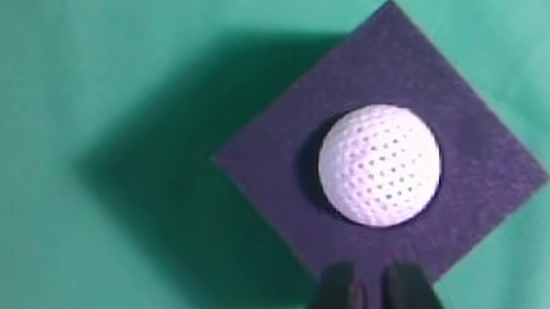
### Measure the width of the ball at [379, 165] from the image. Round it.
4 cm

